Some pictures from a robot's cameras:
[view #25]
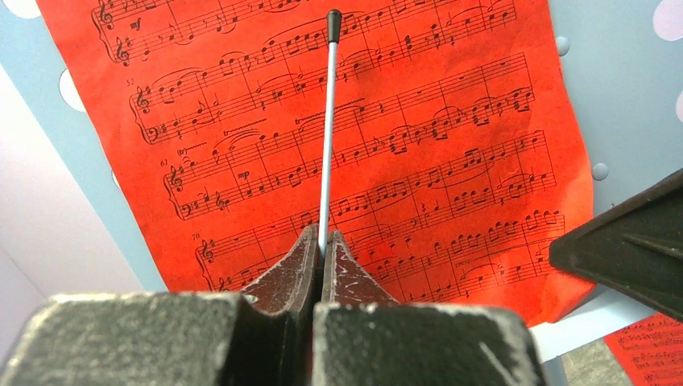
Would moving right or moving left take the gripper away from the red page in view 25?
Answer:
left
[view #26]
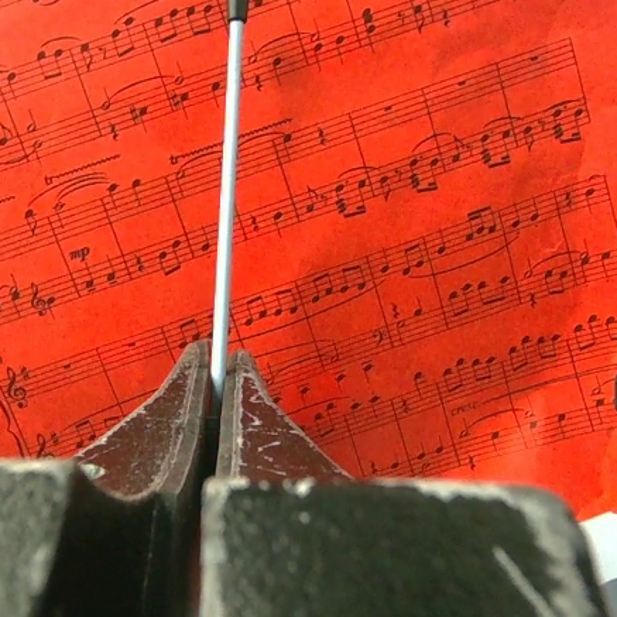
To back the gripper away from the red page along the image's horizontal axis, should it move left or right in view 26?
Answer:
left
